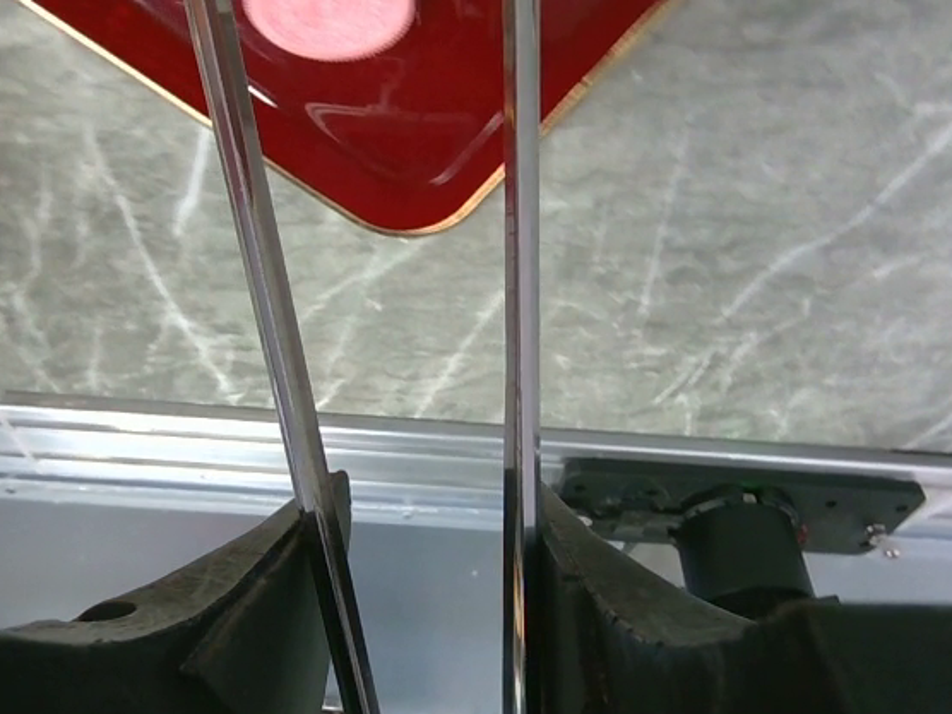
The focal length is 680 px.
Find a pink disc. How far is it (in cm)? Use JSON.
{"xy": [317, 29], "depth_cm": 18.9}
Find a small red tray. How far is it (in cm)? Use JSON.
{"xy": [391, 136], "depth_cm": 22.9}
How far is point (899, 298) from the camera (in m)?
0.28
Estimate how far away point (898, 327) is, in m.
0.29
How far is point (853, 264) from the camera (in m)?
0.26
